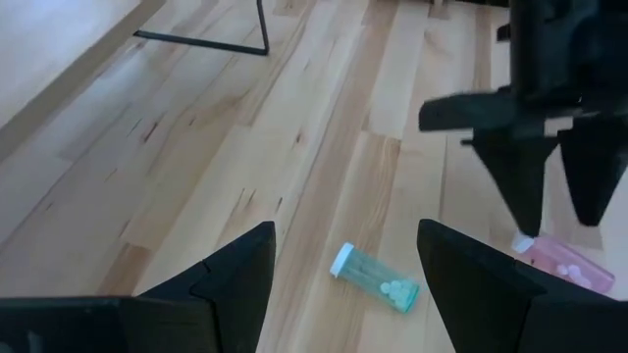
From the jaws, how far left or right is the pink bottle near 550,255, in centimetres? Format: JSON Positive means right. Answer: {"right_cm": 17.5}
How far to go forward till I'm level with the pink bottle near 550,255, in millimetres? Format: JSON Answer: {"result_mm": 118}
